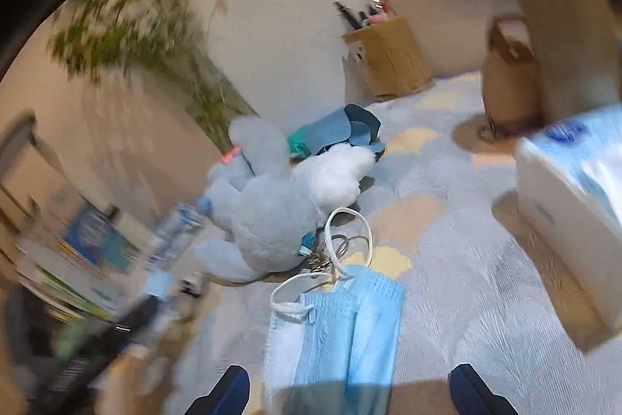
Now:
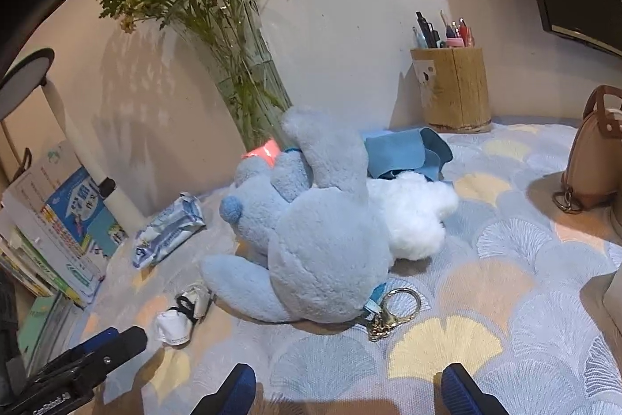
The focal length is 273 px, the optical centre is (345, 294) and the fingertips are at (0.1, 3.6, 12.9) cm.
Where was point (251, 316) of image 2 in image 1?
[232, 281]
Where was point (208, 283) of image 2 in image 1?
[201, 265]
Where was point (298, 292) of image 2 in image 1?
[251, 251]
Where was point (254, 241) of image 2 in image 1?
[224, 224]
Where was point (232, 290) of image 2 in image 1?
[216, 264]
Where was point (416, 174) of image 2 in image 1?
[342, 145]
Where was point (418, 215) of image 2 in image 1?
[336, 177]
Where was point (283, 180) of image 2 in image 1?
[235, 176]
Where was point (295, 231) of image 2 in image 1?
[243, 210]
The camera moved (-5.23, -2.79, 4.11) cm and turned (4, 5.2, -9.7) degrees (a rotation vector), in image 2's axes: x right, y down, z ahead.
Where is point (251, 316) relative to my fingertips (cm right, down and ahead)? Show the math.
In image 1: (232, 281)
Lens distortion: too large to triangulate
Estimated depth ≈ 17.0 cm
Right of the camera ≈ -6.1 cm
Down from the camera ≈ 1.4 cm
From the fingertips = (right, down, depth) − fingertips = (-6.1, 1.4, 17.0) − (0.1, 3.6, 12.9) = (-6.2, -2.2, 4.1) cm
If I closed now, would that point be between the fingertips? no
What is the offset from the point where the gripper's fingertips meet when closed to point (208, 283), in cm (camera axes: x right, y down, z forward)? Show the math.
In image 1: (201, 265)
Lens distortion: too large to triangulate
Estimated depth ≈ 16.9 cm
Right of the camera ≈ -9.3 cm
Down from the camera ≈ -0.8 cm
From the fingertips = (right, down, depth) − fingertips = (-9.3, -0.8, 16.9) − (0.1, 3.6, 12.9) = (-9.4, -4.4, 4.0) cm
If I closed now, would that point be between the fingertips? no
